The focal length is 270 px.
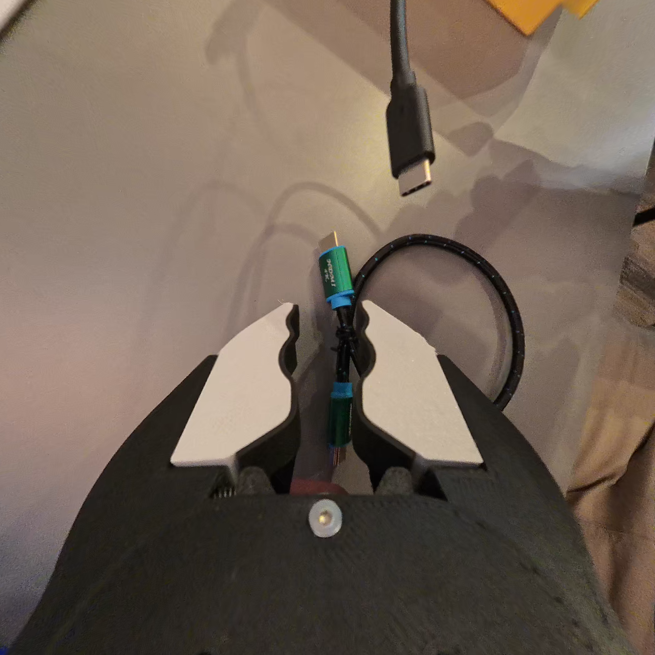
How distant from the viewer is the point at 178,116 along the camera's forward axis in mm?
150

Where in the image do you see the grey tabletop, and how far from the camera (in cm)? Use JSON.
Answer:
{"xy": [124, 213], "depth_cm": 14.0}

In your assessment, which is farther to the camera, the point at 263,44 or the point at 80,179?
the point at 263,44

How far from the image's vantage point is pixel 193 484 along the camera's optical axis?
5.8cm

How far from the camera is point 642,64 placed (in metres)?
0.26

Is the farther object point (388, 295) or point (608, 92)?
point (608, 92)

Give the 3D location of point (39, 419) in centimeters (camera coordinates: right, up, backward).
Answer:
(-13.0, -4.2, -12.4)

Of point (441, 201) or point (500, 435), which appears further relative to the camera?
point (441, 201)

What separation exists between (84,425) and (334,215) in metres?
0.17

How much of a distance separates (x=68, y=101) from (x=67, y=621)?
0.21m

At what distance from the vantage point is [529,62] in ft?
0.72

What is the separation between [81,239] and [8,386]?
0.242 ft

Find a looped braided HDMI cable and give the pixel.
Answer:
(510, 308)

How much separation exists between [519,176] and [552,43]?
0.13 m

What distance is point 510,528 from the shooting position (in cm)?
5.1

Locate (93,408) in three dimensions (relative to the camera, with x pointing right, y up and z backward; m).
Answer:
(-0.111, -0.038, -0.130)

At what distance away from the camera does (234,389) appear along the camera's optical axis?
80 millimetres

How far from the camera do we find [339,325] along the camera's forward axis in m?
0.16

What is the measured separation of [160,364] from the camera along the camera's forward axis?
0.454ft
